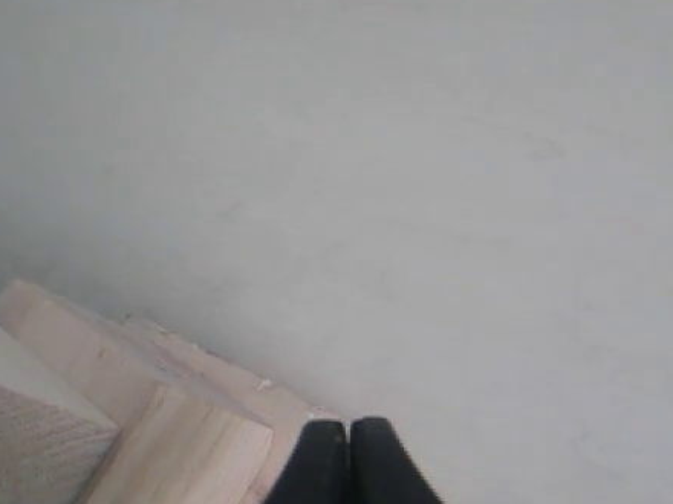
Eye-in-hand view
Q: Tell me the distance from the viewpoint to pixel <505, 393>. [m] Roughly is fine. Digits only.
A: 0.27
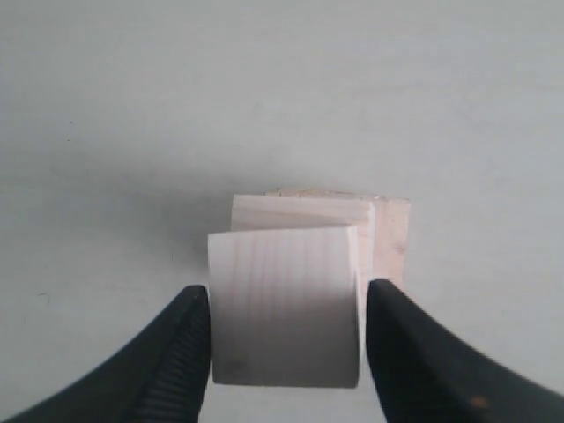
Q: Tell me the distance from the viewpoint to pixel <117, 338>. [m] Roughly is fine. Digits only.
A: 0.37
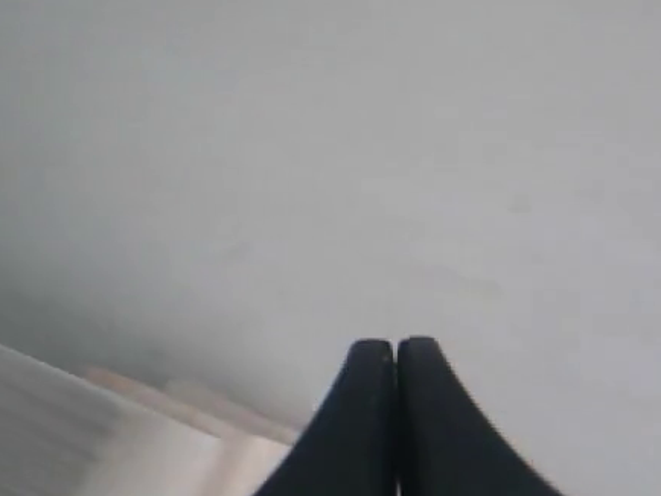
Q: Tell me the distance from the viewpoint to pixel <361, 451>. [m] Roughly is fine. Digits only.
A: 0.09
